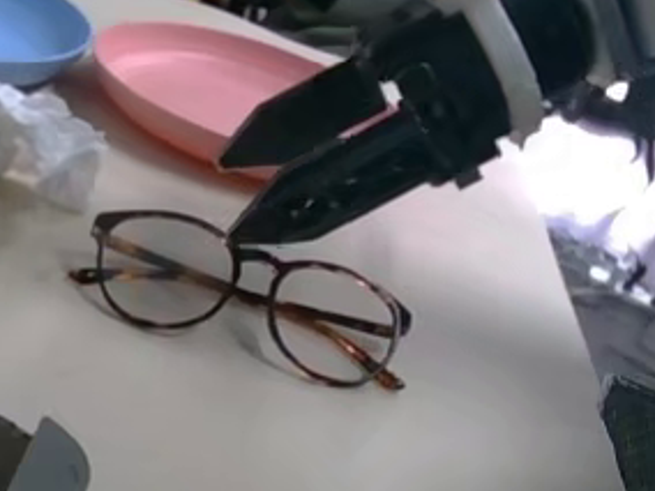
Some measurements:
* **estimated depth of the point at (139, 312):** 12.8 in.
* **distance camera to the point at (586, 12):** 12.9 in.
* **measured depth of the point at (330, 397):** 12.7 in.
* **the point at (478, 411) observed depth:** 13.7 in.
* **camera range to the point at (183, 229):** 15.4 in.
